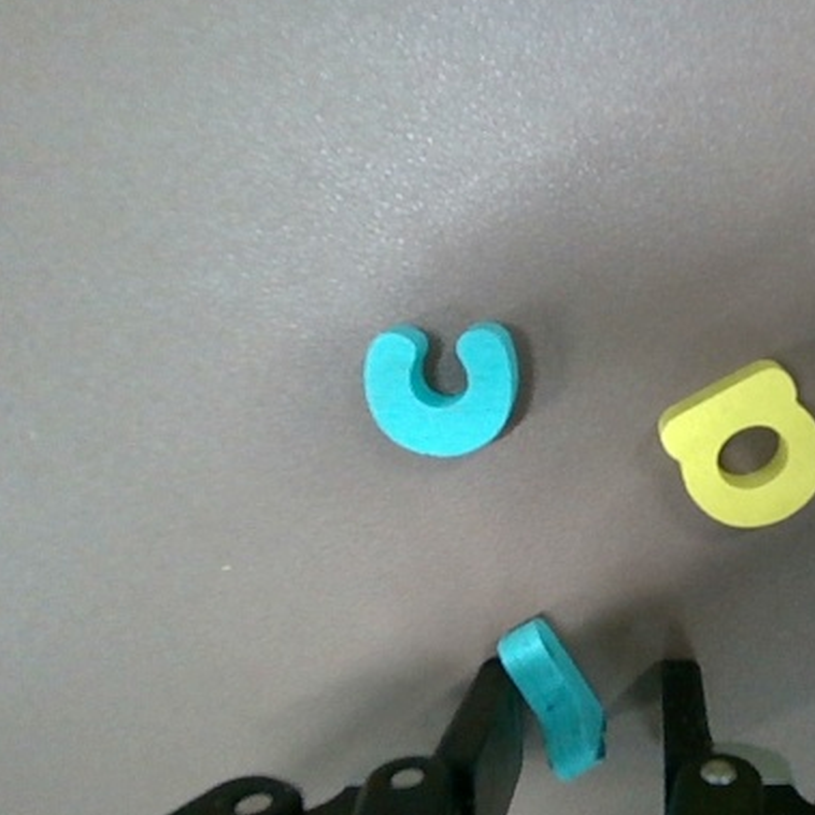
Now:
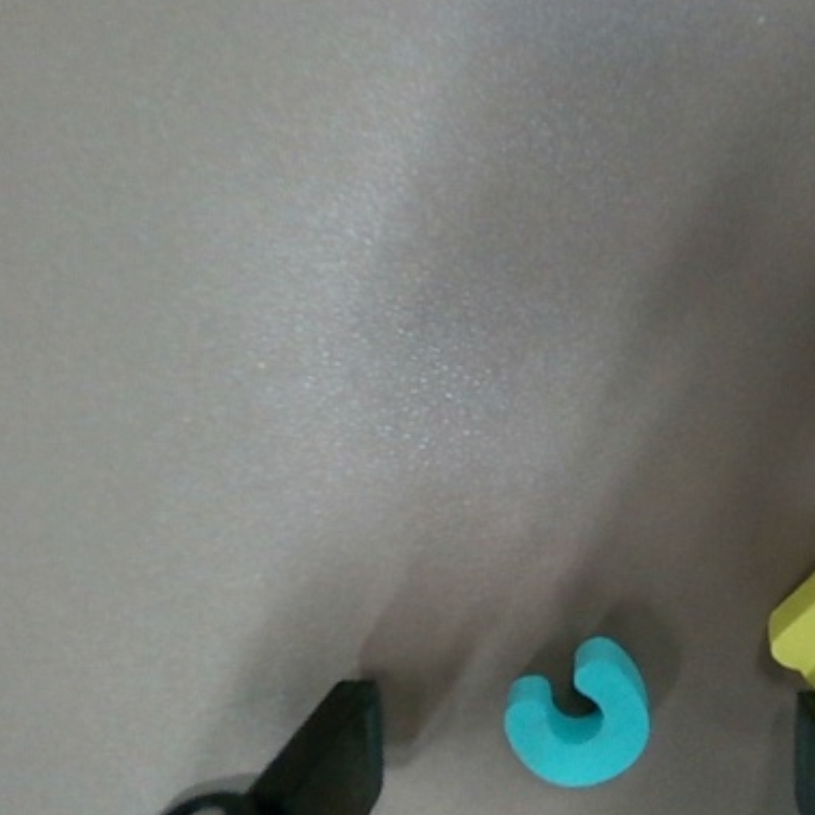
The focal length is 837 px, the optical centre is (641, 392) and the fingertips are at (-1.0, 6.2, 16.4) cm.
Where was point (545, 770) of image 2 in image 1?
[382, 416]
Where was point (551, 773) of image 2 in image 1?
[387, 421]
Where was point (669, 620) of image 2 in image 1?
[573, 335]
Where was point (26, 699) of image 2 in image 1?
out of view
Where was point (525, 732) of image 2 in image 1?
[383, 368]
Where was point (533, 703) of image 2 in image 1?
[405, 342]
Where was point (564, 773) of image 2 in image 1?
[399, 427]
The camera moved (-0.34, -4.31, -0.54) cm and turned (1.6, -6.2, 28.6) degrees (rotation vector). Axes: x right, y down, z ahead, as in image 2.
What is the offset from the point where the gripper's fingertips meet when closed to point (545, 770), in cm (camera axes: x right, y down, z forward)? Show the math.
In image 1: (382, 416)
Lens distortion: small
Without the rotation = (382, 416) rotated by (-1.6, 6.2, -28.6) degrees = (522, 534)
Disparity in y = 534 − 770 = -236 px
Pixels from centre = 534 − 392 = 142 px
Depth = (focal length × move down − pixels from centre × move ahead) ÷ disparity = (837 × (-4.31) − 142 × (-0.54)) ÷ (-236) = (-3607.47 − (-76.68)) ÷ (-236) = -3530.79 ÷ (-236) = 15.0 cm
Right of the camera = (x − centre x) × depth ÷ focal length = (545 − 641) × 15.0 ÷ 837 = -1.7 cm
Down from the camera = (y − centre y) × depth ÷ focal length = (770 − 392) × 15.0 ÷ 837 = 6.8 cm
Offset = (right, down, depth) − fingertips = (-1.7, 6.8, 15.0) − (-1.0, 6.2, 16.4) = (-0.7, 0.6, -1.4) cm
Between the fingers? yes
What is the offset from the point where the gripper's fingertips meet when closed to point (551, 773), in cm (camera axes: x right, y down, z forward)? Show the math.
In image 1: (387, 421)
Lens distortion: small
Without the rotation = (387, 421) rotated by (-1.6, 6.2, -28.6) degrees = (528, 536)
Disparity in y = 536 − 773 = -237 px
Pixels from centre = 536 − 392 = 144 px
Depth = (focal length × move down − pixels from centre × move ahead) ÷ disparity = (837 × (-4.31) − 144 × (-0.54)) ÷ (-237) = (-3607.47 − (-77.76)) ÷ (-237) = -3529.71 ÷ (-237) = 14.9 cm
Right of the camera = (x − centre x) × depth ÷ focal length = (551 − 641) × 14.9 ÷ 837 = -1.6 cm
Down from the camera = (y − centre y) × depth ÷ focal length = (773 − 392) × 14.9 ÷ 837 = 6.8 cm
Offset = (right, down, depth) − fingertips = (-1.6, 6.8, 14.9) − (-1.0, 6.2, 16.4) = (-0.6, 0.6, -1.5) cm
Between the fingers? yes
